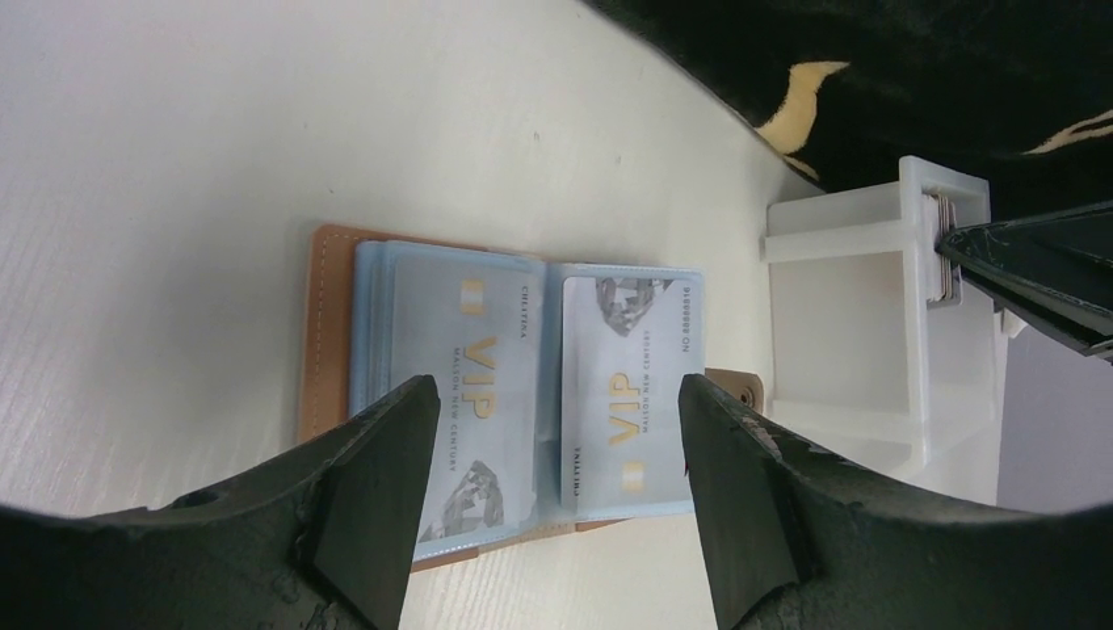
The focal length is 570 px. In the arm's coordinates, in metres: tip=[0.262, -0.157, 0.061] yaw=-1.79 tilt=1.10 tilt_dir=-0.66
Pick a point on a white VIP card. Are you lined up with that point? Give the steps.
White VIP card: pixel (631, 315)
Going straight down, the gripper lands at: (472, 381)
Offset right in the image ≈ 0.060 m
Offset up in the image ≈ 0.022 m
Image right, in the arm's axes = (cos(yaw), sin(yaw)) = (cos(-1.79), sin(-1.79)) = (-0.217, -0.976)
Image up, in the arm's axes = (-sin(yaw), cos(yaw)) = (0.976, -0.217)
Move = offset right * image right + offset up * image up = 0.060 * (-0.217, -0.976) + 0.022 * (0.976, -0.217) = (0.008, -0.063) m
New position = tip + move = (0.262, -0.157) + (0.008, -0.063) = (0.270, -0.220) m
Length of the move = sqrt(0.008^2 + (-0.063)^2) = 0.064 m
Lined up (within 0.02 m)? 0.064 >= 0.02, so no
